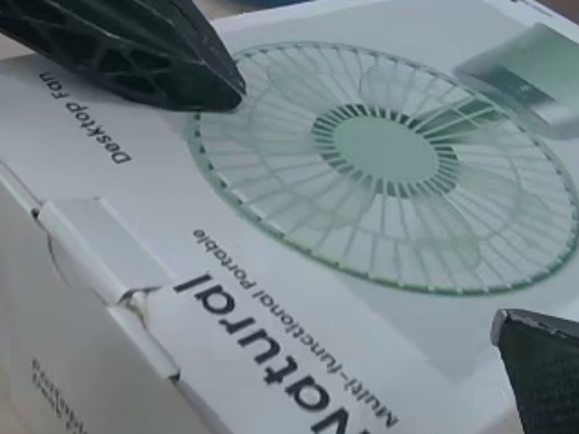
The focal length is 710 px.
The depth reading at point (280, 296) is 15.0 cm.
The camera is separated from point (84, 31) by 17.2 cm.
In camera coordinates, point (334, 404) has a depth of 13.3 cm.
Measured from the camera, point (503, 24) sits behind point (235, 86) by 10.0 cm.
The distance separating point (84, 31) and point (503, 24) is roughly 18.0 cm.
